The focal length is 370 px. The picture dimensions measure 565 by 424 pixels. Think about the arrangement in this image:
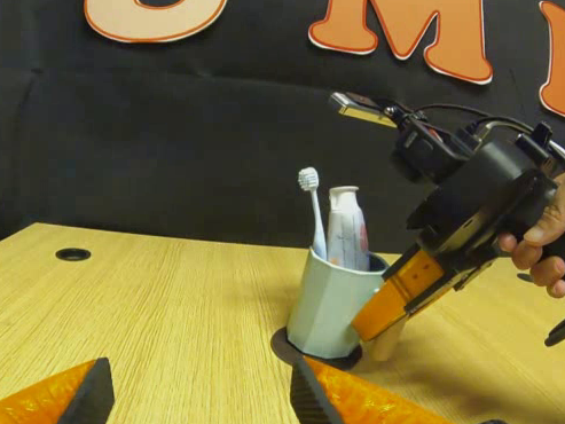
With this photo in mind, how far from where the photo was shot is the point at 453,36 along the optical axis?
1.900 ft

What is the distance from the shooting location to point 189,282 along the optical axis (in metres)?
0.477

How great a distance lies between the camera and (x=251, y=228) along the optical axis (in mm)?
663

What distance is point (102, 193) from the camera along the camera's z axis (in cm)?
60.9

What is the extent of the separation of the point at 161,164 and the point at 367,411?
0.579 meters

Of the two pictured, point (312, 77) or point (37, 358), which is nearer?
point (37, 358)

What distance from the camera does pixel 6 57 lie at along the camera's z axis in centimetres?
48.0

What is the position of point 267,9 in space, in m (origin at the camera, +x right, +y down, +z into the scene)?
(-0.006, -0.387, 0.536)

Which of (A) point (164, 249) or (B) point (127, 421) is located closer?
(B) point (127, 421)

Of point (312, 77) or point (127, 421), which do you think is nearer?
point (127, 421)

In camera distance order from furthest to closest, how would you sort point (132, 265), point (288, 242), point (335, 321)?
1. point (288, 242)
2. point (132, 265)
3. point (335, 321)

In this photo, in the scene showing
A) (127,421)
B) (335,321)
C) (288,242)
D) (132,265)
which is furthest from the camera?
(288,242)

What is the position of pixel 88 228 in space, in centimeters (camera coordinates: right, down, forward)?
(-36.2, 3.5, 62.1)

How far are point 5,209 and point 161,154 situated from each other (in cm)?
35.1

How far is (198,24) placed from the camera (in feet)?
1.742

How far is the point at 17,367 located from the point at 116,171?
1.469 ft

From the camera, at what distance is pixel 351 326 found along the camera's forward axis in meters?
0.325

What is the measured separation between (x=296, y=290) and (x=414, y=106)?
426 millimetres

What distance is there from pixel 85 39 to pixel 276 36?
336mm

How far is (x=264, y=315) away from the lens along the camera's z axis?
1.376 feet

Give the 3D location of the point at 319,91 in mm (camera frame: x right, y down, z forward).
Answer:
(69, -231, 594)

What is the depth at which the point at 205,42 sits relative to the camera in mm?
544

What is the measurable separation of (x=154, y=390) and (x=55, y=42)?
2.140 ft
